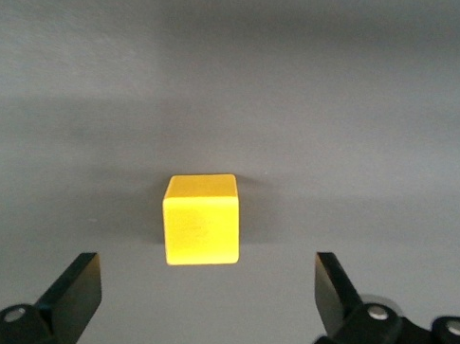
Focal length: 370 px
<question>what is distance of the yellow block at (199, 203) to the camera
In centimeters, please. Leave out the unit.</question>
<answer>24.2</answer>
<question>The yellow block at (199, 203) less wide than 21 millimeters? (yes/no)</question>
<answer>No</answer>
